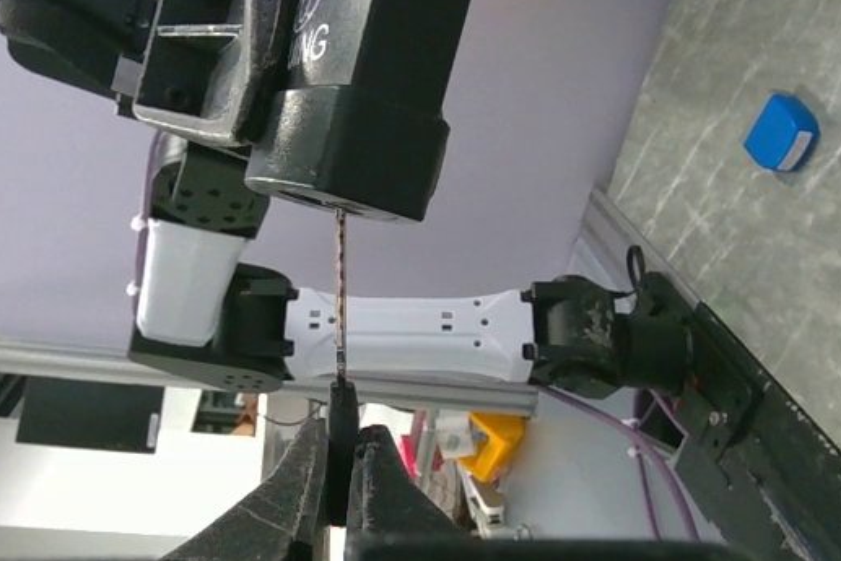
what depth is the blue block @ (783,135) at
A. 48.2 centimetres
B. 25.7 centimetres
A.
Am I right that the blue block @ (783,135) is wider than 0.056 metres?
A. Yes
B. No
B.
